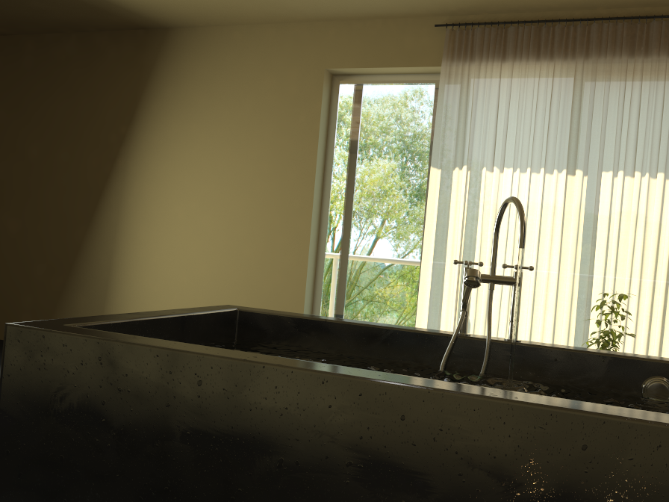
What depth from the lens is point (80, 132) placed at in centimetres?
553

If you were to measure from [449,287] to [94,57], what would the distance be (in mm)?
3512

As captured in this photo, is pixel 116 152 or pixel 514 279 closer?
pixel 514 279

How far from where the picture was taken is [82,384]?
1502 mm

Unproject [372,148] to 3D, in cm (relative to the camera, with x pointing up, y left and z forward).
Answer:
(75, -27, 481)

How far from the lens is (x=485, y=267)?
4309mm

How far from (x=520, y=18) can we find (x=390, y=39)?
880 millimetres

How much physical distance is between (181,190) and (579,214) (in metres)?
2.93

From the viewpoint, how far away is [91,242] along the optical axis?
5.45 metres

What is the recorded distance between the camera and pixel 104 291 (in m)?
5.39

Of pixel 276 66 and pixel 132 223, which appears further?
pixel 132 223

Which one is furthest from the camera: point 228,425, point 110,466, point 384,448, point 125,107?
point 125,107

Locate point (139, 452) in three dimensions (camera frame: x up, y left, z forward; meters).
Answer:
(-0.44, 0.42, 1.44)

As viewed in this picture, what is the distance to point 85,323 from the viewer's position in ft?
5.62

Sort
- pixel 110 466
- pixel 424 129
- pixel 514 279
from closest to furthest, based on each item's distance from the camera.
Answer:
pixel 110 466 < pixel 514 279 < pixel 424 129

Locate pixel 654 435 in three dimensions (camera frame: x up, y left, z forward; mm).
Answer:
(-306, -529, 1093)

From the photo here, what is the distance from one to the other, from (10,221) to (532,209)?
4.37 metres

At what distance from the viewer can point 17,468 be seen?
1559 mm

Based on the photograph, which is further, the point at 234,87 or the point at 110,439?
the point at 234,87

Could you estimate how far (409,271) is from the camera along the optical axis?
4.69m

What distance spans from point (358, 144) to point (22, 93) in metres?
3.09

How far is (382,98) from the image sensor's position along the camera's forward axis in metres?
4.80

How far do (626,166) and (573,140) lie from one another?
350 millimetres
